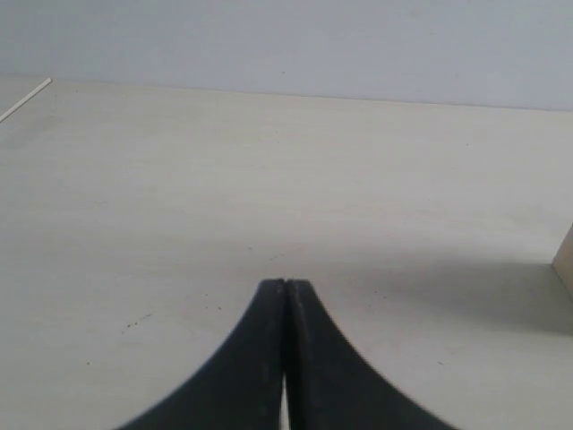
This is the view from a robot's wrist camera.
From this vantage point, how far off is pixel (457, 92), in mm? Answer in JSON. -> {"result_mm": 653}
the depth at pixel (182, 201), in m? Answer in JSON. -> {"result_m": 0.438}
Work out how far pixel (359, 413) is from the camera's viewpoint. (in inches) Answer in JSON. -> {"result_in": 2.4}
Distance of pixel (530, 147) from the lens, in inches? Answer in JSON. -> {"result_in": 22.4}
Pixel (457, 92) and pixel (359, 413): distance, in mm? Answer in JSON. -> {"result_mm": 665}
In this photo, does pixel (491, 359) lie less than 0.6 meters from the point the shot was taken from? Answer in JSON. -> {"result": true}
